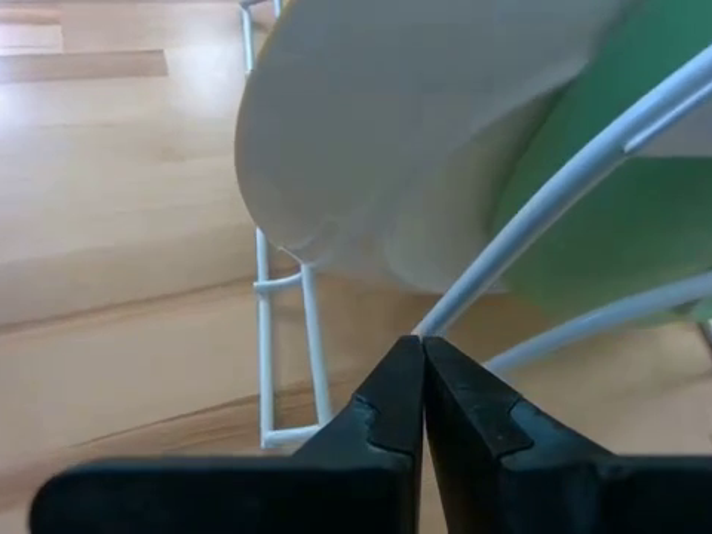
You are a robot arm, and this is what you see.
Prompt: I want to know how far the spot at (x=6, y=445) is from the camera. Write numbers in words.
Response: Nineteen centimetres

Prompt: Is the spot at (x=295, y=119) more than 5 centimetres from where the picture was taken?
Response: Yep

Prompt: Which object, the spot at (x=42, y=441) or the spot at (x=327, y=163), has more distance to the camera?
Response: The spot at (x=42, y=441)

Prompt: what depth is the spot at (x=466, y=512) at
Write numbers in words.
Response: Seven centimetres

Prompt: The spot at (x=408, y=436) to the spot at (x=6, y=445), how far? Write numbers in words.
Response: Nineteen centimetres

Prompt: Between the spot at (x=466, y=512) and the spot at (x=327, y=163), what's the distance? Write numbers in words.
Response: Eight centimetres

